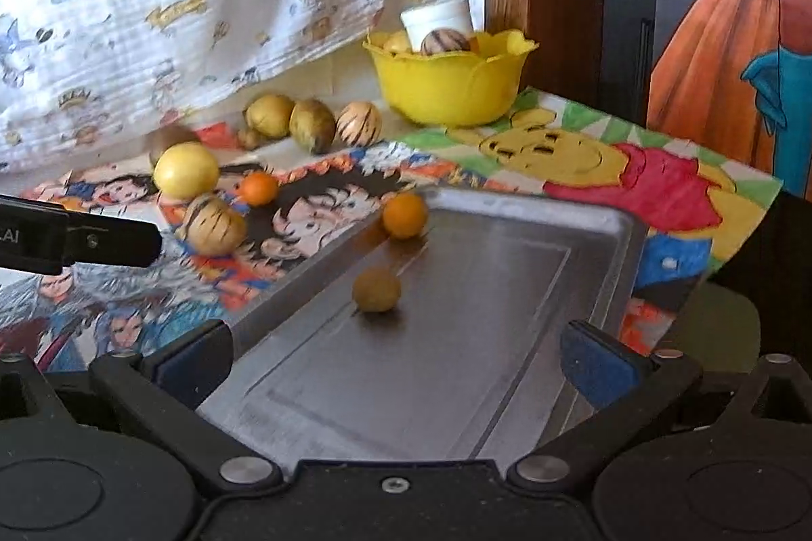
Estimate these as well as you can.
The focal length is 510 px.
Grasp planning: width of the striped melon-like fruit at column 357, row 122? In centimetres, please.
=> Approximately 4.8 centimetres.
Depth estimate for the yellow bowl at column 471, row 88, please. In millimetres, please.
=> 544 millimetres or so.
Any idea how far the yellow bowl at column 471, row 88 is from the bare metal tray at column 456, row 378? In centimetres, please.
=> roughly 37.0 centimetres
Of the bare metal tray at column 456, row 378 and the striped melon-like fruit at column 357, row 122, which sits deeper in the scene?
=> The striped melon-like fruit.
